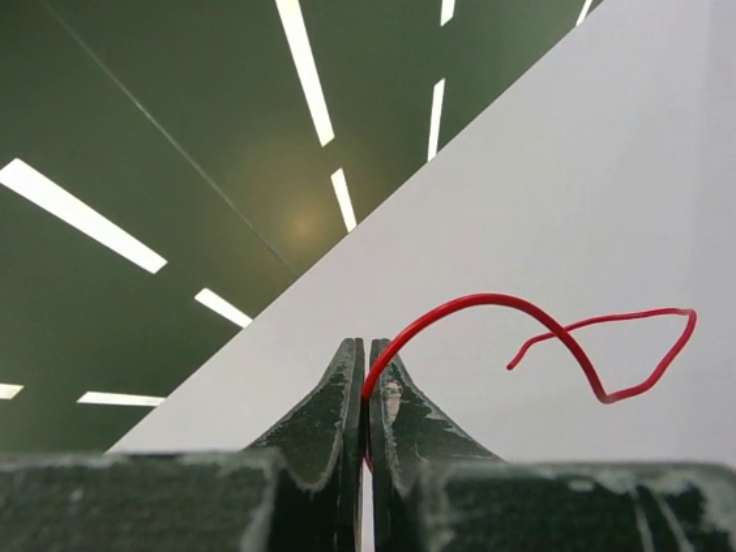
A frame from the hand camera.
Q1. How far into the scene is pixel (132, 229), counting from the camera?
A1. around 132.2 cm

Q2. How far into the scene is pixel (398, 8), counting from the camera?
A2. around 122.0 cm

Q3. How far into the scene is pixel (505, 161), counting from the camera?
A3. around 77.9 cm

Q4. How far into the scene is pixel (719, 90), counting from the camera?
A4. around 77.1 cm

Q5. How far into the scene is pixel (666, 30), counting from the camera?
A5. around 80.2 cm

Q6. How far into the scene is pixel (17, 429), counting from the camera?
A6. around 156.2 cm

